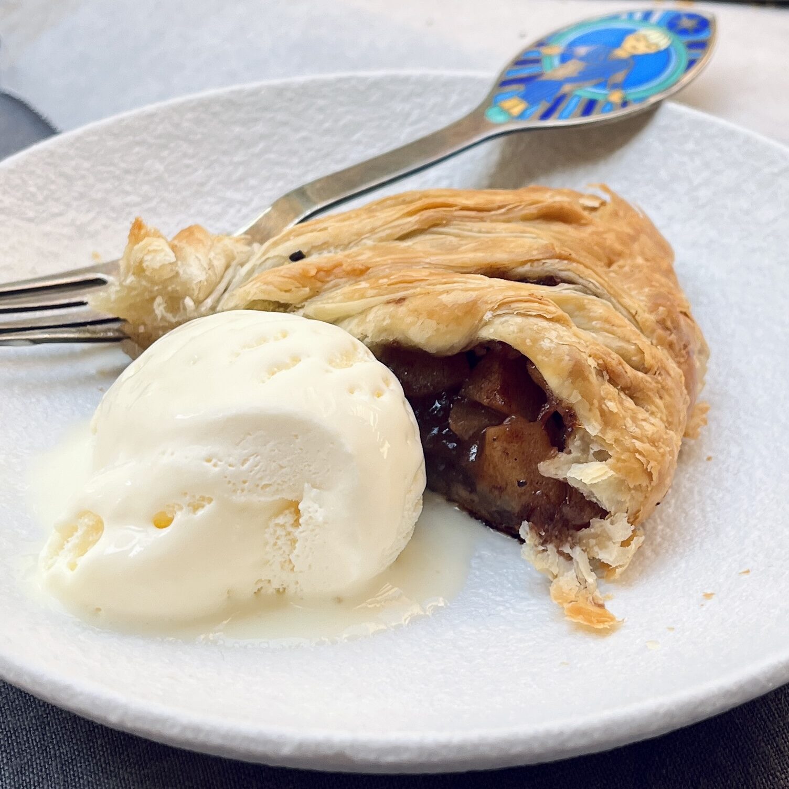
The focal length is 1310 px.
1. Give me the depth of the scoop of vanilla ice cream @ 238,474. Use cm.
About 22.2 cm
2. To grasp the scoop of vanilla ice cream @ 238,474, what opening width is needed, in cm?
About 6.9 cm
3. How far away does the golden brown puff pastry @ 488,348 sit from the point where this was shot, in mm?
About 248 mm
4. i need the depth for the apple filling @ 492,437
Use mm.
About 244 mm
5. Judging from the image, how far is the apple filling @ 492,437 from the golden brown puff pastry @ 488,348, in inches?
About 0.7 in
